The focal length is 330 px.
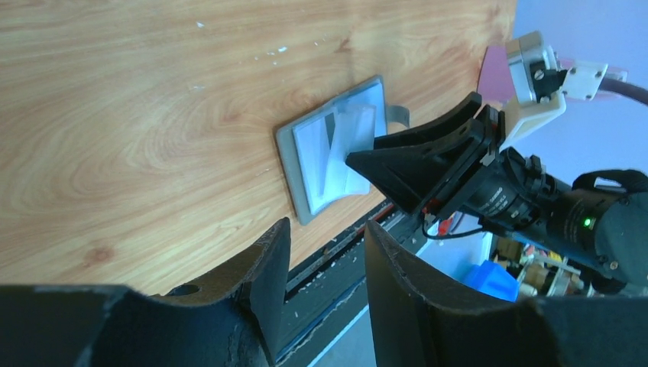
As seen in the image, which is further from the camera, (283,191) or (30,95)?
(283,191)

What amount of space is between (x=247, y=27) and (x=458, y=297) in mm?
238

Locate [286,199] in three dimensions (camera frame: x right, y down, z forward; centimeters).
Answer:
(-4.1, 1.2, 31.5)

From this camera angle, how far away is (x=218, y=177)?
25.5cm

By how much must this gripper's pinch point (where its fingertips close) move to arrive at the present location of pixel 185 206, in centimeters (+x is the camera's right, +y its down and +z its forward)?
(-10.5, -0.3, 9.2)

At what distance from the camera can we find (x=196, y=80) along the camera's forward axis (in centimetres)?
22.3

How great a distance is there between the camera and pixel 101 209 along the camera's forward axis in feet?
0.659

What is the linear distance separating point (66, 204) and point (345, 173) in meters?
0.216

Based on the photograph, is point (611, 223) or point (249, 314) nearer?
point (249, 314)

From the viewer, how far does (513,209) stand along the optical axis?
0.263 metres

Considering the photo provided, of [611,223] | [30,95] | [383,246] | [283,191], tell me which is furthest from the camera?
[283,191]

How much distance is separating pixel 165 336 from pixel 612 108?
0.845 meters

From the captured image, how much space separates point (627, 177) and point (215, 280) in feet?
0.907

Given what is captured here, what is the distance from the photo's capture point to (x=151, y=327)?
0.037 metres

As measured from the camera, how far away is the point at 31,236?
0.180m

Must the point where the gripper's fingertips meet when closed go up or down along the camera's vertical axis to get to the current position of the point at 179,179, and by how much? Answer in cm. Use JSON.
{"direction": "up", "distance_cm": 2.3}

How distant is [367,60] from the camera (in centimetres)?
34.7

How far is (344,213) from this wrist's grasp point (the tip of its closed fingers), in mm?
241

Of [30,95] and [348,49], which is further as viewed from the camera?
[348,49]

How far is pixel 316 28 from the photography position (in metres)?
0.286

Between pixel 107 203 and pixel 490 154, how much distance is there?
25.6 cm

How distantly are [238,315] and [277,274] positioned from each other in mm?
45

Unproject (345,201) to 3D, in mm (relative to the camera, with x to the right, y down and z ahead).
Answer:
(18, 17, 386)

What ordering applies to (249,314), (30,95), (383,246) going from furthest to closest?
(30,95) > (383,246) > (249,314)

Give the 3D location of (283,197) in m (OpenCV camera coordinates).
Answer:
(-0.044, 0.010, 0.311)

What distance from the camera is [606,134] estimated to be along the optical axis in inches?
26.11

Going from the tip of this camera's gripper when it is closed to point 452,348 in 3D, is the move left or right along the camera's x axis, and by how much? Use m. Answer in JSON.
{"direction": "right", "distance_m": 0.020}
